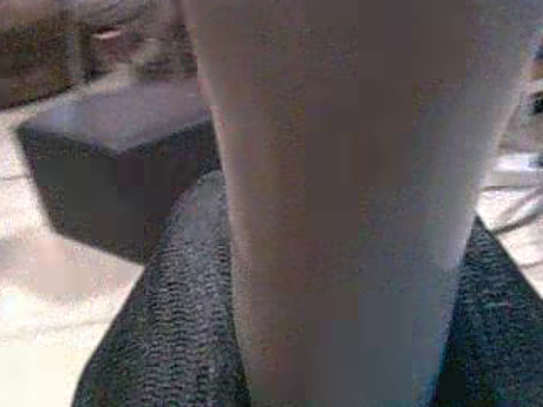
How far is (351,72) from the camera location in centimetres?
5.8

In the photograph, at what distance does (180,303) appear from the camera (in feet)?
0.212

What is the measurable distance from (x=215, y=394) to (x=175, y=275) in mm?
14

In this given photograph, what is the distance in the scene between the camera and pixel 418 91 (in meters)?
0.059

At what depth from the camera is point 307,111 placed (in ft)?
0.197

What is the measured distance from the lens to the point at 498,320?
0.065 meters

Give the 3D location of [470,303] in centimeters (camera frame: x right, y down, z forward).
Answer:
(1.9, 1.0, 6.6)

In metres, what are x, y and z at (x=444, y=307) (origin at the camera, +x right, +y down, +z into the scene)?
(0.014, 0.009, 0.058)

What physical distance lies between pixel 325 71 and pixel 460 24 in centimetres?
1.2

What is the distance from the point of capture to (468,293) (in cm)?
6.7

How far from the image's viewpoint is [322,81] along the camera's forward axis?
0.058 m

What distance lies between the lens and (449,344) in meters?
0.065
